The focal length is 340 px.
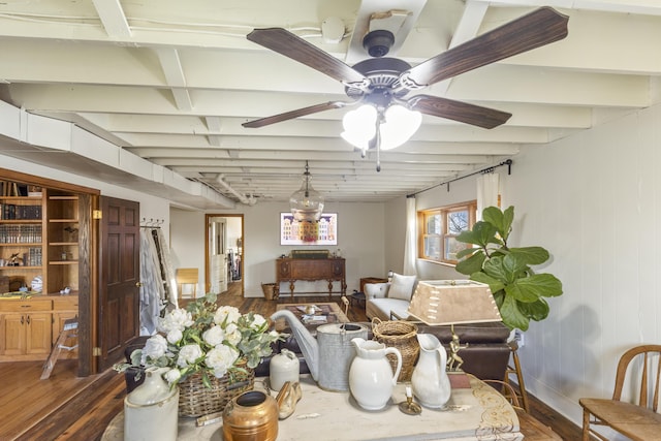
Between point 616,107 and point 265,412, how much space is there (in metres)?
2.66

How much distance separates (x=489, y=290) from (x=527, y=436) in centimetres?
56

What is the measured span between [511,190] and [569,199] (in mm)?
734

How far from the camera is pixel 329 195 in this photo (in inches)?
255

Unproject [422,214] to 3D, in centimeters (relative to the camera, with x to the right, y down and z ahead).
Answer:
(163, -11, 591)

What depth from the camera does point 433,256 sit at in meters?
5.54

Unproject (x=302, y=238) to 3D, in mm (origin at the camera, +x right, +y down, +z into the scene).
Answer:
(-636, 393, 7508)

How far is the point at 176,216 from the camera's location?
285 inches

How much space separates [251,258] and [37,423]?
16.1 ft

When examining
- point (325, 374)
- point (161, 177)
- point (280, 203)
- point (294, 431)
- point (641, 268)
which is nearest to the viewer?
point (294, 431)

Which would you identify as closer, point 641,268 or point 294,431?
point 294,431

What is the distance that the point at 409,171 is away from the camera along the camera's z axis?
4.17 m

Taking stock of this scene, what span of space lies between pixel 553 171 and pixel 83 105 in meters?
3.49

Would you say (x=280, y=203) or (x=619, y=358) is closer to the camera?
(x=619, y=358)

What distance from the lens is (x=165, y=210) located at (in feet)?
17.6

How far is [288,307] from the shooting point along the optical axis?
4812 millimetres

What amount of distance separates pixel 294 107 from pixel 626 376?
2.77 m

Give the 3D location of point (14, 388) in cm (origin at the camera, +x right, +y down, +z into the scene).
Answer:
(-285, 152, 303)

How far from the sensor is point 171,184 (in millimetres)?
3941

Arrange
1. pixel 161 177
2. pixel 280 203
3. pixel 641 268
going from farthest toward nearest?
1. pixel 280 203
2. pixel 161 177
3. pixel 641 268

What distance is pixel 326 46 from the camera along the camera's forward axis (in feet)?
4.60

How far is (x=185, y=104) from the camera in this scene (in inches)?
79.0

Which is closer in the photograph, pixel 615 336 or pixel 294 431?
pixel 294 431
